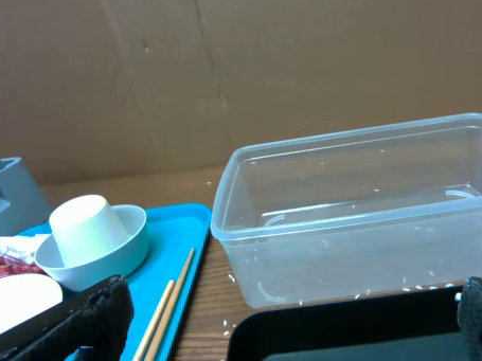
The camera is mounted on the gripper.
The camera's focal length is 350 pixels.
Is the small bowl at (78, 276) positioned to the left or right of the gripper in this frame?
=> Left.
How far is the white cup from the end of the gripper fingers?
=> My estimate: 34.4 centimetres.
How much approach distance remains between the fingertips and the small bowl?
=> About 20.0 centimetres, forward only.
